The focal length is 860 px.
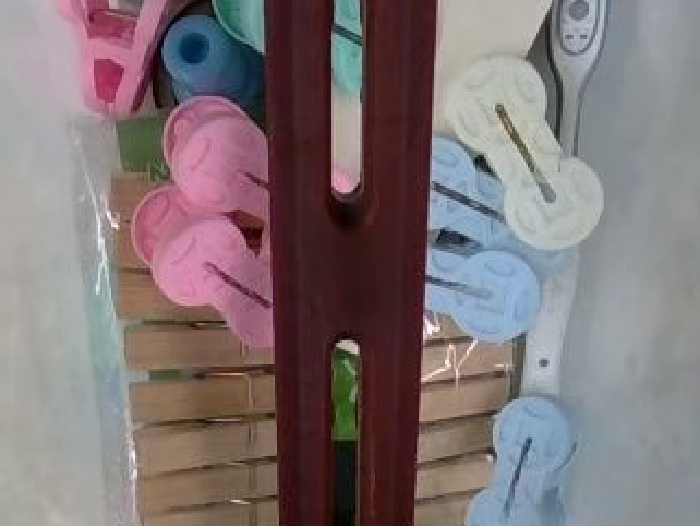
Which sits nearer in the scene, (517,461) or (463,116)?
(463,116)

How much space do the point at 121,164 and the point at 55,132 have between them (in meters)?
0.021

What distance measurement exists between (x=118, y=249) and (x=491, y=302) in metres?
0.108

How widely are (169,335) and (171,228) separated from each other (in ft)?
0.126

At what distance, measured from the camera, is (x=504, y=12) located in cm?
23.2

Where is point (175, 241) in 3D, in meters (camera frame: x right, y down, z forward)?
(-0.046, -0.006, 0.224)

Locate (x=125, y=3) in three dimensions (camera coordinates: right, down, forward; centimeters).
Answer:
(-6.2, -7.1, 24.0)

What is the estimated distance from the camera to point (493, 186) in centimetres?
23.7

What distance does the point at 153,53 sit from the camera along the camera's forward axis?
0.790 feet

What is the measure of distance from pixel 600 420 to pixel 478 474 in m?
0.046

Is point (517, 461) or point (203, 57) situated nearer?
point (203, 57)

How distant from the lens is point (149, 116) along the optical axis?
9.66 inches

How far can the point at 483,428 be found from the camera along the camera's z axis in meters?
0.286

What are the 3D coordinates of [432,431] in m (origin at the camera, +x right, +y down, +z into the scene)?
(0.027, 0.056, 0.282)

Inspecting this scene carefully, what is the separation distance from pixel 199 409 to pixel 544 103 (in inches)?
5.09

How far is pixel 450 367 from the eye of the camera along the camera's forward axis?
10.85 inches

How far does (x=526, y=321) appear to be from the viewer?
242 millimetres

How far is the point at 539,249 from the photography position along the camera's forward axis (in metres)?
0.239

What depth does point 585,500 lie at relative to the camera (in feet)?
0.995
